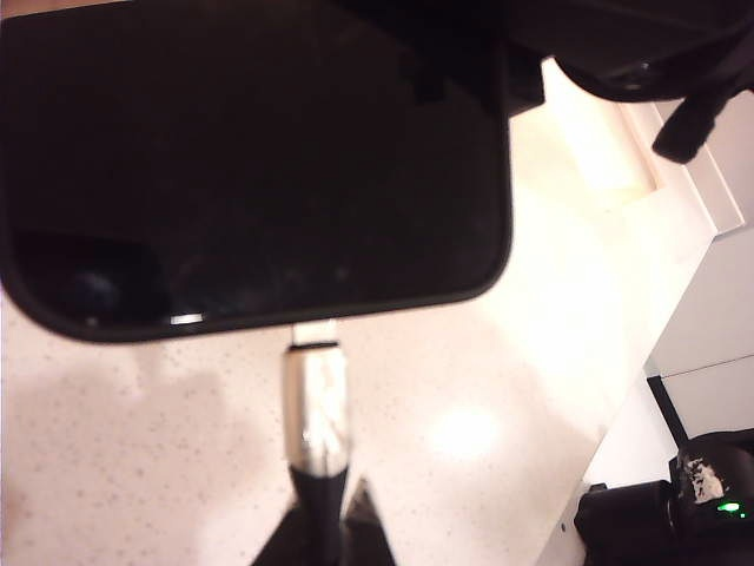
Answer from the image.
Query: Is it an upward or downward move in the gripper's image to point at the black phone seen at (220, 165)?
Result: up
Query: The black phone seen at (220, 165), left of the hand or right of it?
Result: left
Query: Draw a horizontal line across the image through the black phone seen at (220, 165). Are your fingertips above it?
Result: no
